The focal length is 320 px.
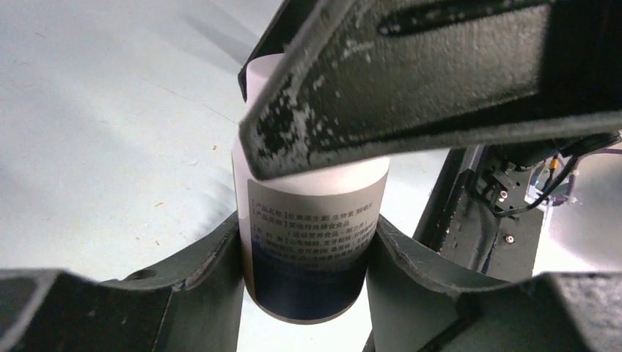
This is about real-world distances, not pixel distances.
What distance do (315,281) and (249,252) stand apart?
0.025 m

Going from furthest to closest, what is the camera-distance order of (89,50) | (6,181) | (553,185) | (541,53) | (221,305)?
(553,185) → (89,50) → (6,181) → (221,305) → (541,53)

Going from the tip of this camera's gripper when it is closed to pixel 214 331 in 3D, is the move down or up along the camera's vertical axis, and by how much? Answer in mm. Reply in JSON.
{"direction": "down", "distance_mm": 24}

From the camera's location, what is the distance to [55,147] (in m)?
0.299

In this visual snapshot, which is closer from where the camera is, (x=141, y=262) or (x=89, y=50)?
(x=141, y=262)

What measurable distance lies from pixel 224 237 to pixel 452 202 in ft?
1.162

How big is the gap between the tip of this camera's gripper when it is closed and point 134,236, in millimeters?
217

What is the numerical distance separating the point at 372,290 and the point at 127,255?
0.246 metres

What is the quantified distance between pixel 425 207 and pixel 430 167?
2.17 inches

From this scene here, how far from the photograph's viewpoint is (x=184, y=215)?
306 millimetres

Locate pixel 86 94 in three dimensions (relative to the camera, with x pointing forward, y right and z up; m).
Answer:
(0.326, -0.236, 0.085)

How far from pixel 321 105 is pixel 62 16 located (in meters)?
0.443

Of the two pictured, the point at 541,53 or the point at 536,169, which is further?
the point at 536,169

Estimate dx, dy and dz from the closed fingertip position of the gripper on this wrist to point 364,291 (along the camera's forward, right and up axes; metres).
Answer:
(0.175, 0.055, -0.100)

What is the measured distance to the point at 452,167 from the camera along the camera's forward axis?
421 mm

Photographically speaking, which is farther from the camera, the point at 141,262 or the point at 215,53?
the point at 215,53

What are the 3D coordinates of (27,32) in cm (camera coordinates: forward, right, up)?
(33.5, -30.5, 15.4)

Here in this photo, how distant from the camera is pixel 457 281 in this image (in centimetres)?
6.7

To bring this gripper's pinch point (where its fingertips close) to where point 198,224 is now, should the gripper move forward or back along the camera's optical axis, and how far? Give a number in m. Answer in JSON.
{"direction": "forward", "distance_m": 0.157}

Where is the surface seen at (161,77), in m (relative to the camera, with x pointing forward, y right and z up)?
(0.355, -0.171, 0.112)

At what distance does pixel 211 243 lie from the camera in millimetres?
99

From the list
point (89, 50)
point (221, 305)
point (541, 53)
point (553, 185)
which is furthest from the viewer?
point (553, 185)

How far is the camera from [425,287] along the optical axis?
0.069 metres

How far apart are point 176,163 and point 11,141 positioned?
146 millimetres

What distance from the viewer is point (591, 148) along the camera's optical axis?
1.078 feet

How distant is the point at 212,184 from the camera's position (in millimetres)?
324

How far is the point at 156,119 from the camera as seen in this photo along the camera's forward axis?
335mm
